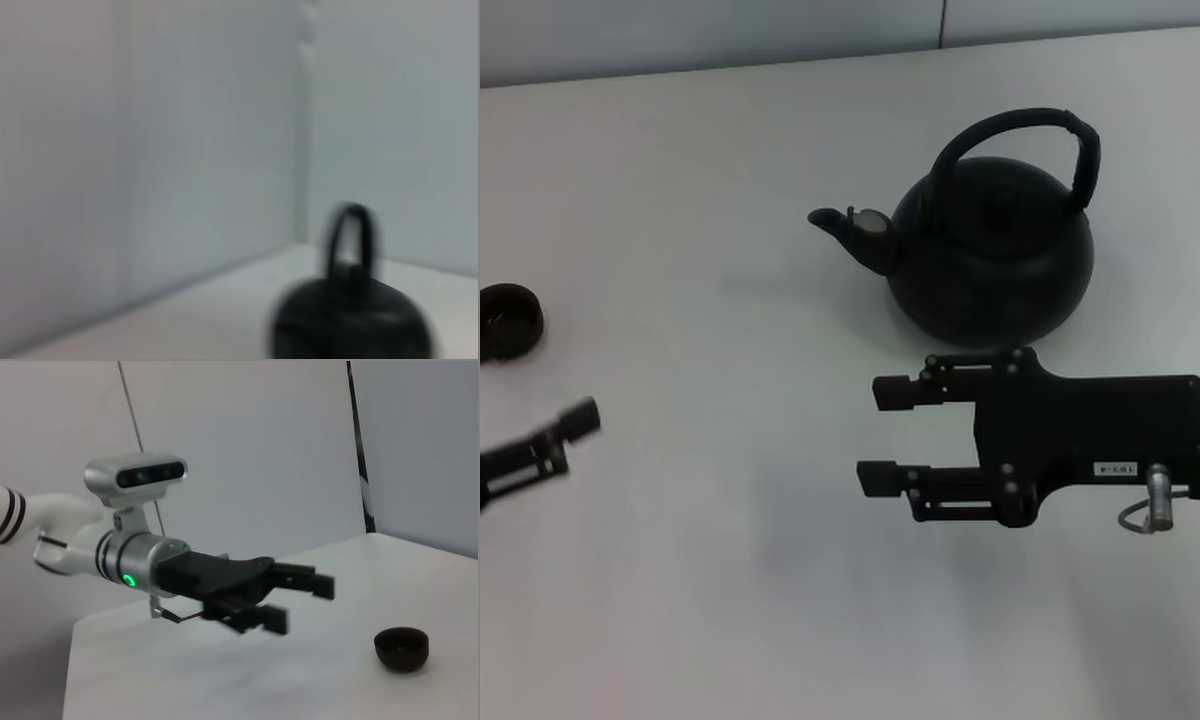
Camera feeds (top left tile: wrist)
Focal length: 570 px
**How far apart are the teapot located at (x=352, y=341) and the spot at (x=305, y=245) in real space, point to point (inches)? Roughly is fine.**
20 inches.

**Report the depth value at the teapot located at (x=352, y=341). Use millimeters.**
407 millimeters.

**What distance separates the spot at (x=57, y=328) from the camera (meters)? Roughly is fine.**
0.57 meters.

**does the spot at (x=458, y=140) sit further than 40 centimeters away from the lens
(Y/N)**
Y.

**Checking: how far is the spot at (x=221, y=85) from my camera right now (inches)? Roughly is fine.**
31 inches.

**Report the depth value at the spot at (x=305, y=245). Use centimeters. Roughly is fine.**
92 centimeters.

